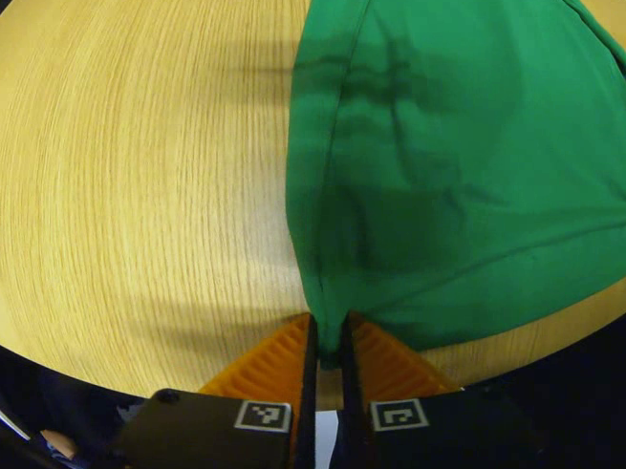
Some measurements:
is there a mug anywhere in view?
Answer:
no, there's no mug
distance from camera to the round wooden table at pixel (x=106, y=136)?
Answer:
Estimated at 5.6 inches.
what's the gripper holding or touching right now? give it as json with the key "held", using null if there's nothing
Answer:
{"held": "green cloth"}
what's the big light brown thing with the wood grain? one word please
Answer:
table
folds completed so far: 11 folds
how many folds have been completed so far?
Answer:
11 folds have been completed so far.
